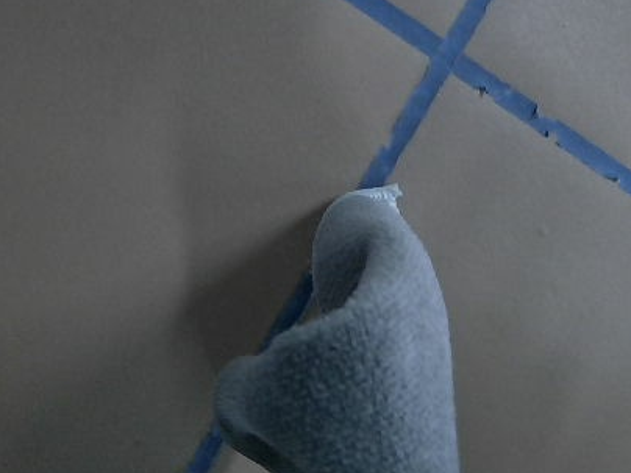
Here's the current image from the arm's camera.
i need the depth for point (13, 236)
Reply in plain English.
About 28.5 cm from the camera.
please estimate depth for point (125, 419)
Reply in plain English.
29.9 cm from the camera.
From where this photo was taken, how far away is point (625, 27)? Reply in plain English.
I'd say 31.6 cm.
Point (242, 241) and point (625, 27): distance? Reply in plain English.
About 19.4 cm.
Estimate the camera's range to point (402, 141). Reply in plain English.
Around 30.5 cm.
